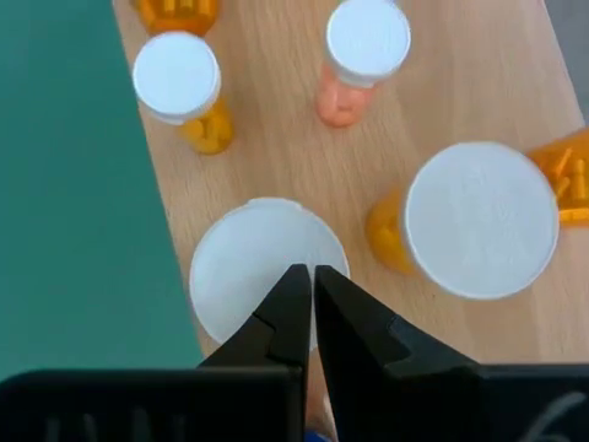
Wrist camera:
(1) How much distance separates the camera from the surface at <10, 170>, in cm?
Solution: 32.1cm
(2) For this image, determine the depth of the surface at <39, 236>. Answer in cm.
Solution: 31.8cm
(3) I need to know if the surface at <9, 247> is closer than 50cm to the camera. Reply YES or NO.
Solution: YES
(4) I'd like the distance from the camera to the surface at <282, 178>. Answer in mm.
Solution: 180mm
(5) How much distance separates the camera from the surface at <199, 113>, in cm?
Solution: 12.3cm
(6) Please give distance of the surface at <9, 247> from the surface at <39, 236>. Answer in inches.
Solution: 1.1in
